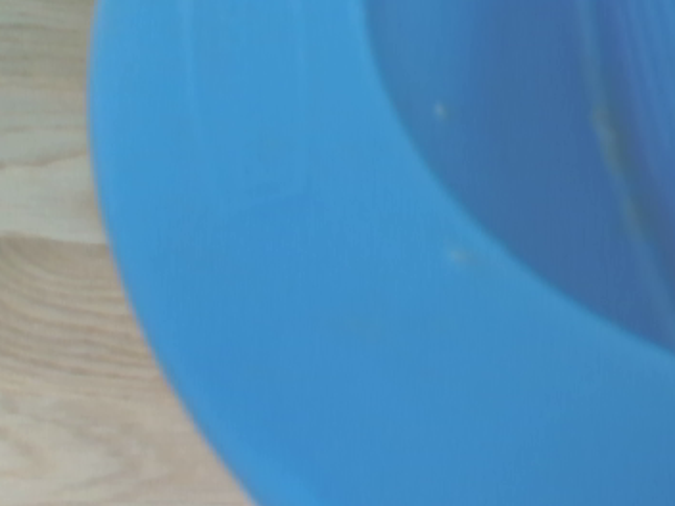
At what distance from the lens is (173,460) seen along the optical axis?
325 mm

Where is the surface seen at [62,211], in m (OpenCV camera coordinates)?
(-0.083, -0.012, 0.358)

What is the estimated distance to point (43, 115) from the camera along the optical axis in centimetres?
37.3

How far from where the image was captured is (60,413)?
0.33 metres

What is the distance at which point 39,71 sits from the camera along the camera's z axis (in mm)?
380

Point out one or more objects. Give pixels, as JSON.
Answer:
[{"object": "blue lid", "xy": [603, 298]}]

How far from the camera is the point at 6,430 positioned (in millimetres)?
330

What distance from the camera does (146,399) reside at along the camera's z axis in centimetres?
33.2

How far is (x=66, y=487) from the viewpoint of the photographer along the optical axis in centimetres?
32.3

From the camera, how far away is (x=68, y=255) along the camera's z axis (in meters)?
0.35
